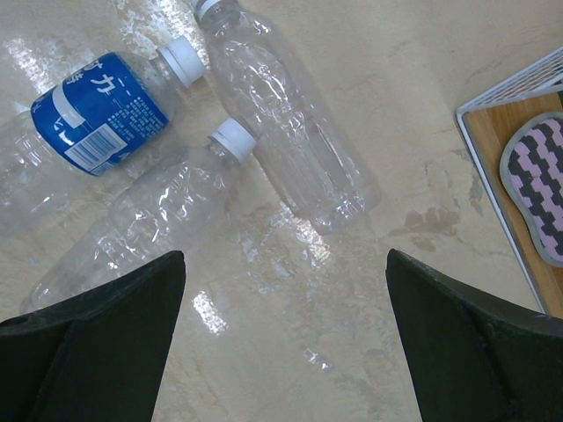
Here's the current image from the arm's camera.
Which object, the surface at (369, 178) or the surface at (425, 24), has more distance to the camera?
[A] the surface at (425, 24) [B] the surface at (369, 178)
A
Which sits in front relative to the camera, the surface at (433, 65) or the surface at (69, 374)?
[A] the surface at (433, 65) [B] the surface at (69, 374)
B
Please verify whether the lens is less than 2 inches from the surface at (473, 408).
[A] No [B] Yes
A
need distance the surface at (473, 408) to the surface at (433, 65)
[A] 12.5 inches [B] 8.1 inches
A
Work out how far the surface at (69, 374) is from the surface at (425, 24).
[A] 14.2 inches [B] 9.3 inches
A
What's the camera's distance to the surface at (394, 221)?
[A] 13.1 inches [B] 6.0 inches
A
So how far away from us is the surface at (280, 220) in this picture?
[A] 19.9 inches [B] 12.4 inches [C] 31.9 inches [D] 51.1 inches
B
